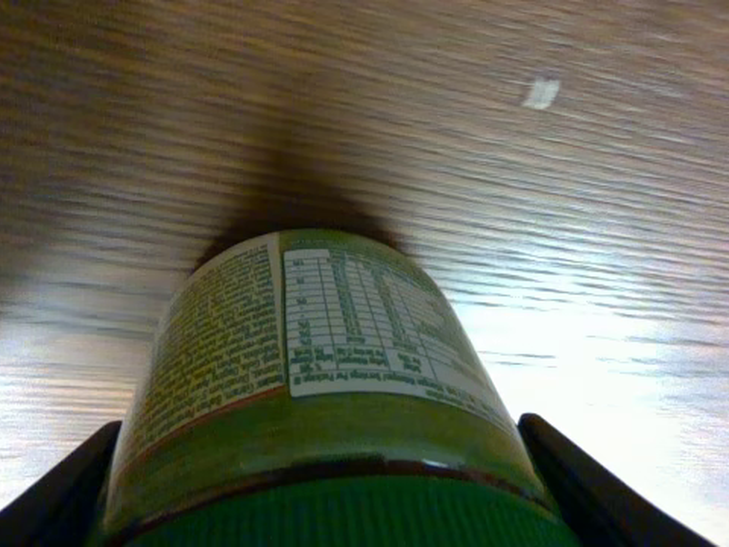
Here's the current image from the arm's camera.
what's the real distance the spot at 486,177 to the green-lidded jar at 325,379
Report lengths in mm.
~62 mm
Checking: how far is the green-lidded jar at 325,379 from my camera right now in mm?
~67 mm
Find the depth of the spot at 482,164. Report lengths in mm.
~106 mm
